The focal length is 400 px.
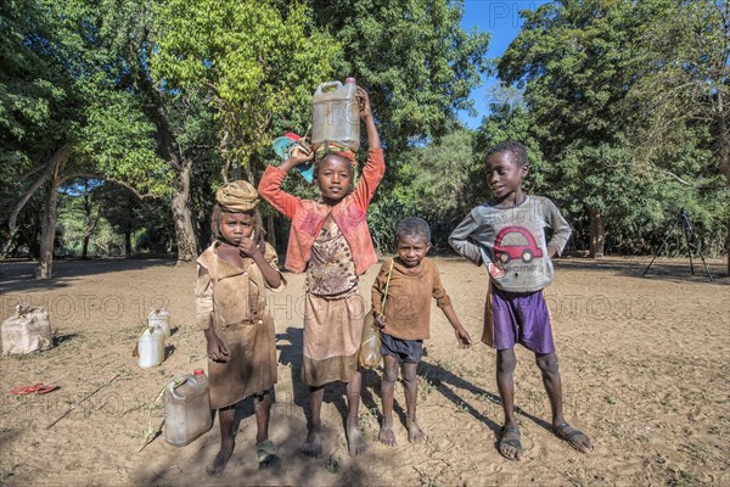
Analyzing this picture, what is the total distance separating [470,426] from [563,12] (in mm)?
20857

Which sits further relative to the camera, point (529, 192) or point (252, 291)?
point (529, 192)

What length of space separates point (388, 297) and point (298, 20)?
34.4 feet

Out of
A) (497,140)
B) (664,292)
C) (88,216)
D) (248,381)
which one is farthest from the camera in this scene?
(88,216)

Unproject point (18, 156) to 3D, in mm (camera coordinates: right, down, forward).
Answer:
(-8623, -2167, 9852)

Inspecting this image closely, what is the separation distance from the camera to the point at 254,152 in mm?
12883

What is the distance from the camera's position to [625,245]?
2180 cm

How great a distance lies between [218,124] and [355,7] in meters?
5.88

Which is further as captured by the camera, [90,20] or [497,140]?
[497,140]

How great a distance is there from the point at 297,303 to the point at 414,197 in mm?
20072

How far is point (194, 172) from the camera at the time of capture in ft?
76.5

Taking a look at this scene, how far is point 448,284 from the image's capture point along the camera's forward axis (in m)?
11.3

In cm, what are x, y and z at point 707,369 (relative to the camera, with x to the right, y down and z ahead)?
(352, 129, 406)

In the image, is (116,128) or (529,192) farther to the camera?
(529,192)

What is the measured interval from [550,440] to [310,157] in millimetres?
2634

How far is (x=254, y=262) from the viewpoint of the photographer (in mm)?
2637

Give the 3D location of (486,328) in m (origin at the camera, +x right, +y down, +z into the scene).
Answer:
(0.89, 0.62, 2.90)

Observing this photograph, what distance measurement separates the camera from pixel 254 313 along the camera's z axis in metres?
2.61

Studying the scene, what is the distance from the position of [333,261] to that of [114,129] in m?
11.7

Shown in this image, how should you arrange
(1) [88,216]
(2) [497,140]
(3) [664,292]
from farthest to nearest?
(1) [88,216] > (2) [497,140] > (3) [664,292]

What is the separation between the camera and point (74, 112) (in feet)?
36.6

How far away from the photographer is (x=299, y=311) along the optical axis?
25.5 feet

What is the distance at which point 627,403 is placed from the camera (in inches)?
133
